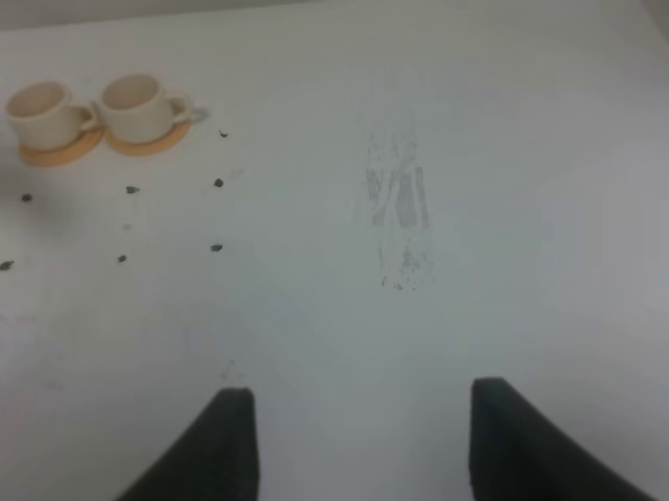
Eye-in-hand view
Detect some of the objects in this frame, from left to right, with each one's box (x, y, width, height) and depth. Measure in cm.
- beige cup: [6, 81, 93, 70]; 52.6 cm
- round wooden coaster: [19, 127, 86, 40]; 56.2 cm
- beige cup: [100, 74, 93, 70]; 52.0 cm
- round wooden coaster: [106, 121, 84, 35]; 56.3 cm

